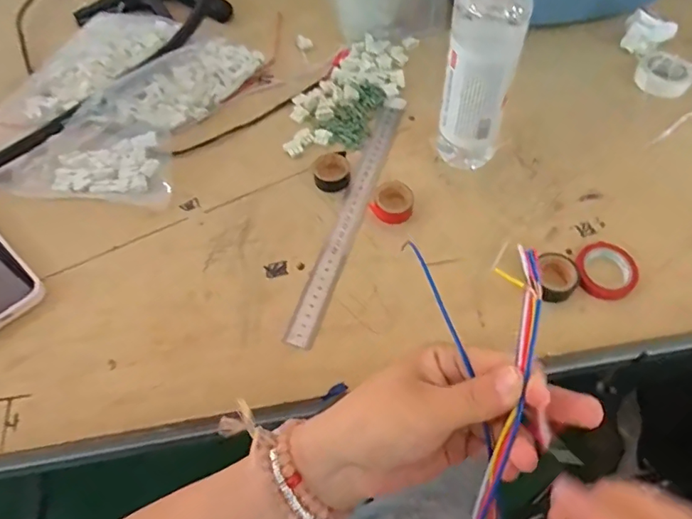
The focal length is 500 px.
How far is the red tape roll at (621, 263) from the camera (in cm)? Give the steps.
Opposite edges: (577, 270), (638, 270)
True size ≈ 5.6 cm
Size in the image = 638 − 577 = 61 px
Depth = focal length × true size ÷ size in the image = 500 × 5.6 ÷ 61 = 45.9 cm
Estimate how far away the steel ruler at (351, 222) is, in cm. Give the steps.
Opposite edges: (394, 99), (295, 347)
True size ≈ 26.0 cm
Size in the image = √((394 − 295)² + (347 − 99)²) = 267 px
Depth = focal length × true size ÷ size in the image = 500 × 26.0 ÷ 267 = 48.7 cm
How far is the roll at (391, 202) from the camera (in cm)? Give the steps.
Opposite edges: (369, 204), (413, 204)
True size ≈ 4.2 cm
Size in the image = 413 − 369 = 44 px
Depth = focal length × true size ÷ size in the image = 500 × 4.2 ÷ 44 = 47.7 cm
